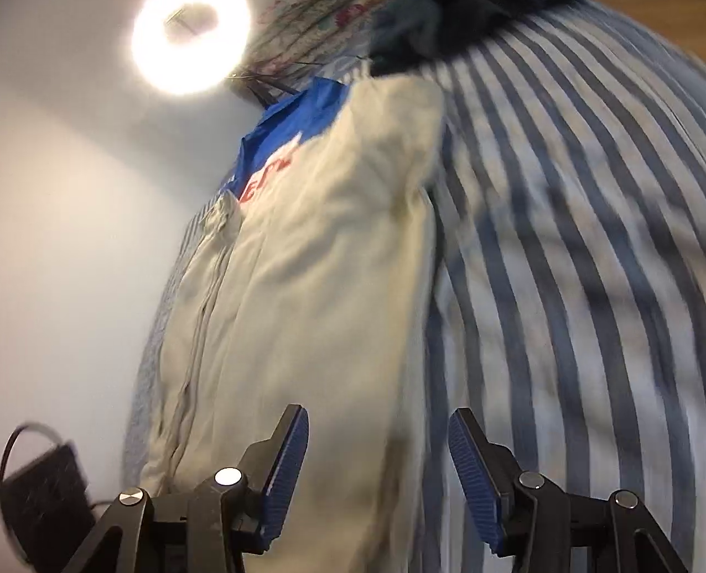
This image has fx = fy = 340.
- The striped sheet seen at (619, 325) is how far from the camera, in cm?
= 11.2
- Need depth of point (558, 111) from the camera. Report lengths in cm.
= 18.6
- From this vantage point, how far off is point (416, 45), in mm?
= 360
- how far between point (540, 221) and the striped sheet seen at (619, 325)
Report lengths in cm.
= 7.3
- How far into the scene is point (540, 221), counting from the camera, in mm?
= 163
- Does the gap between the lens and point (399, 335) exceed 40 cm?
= no
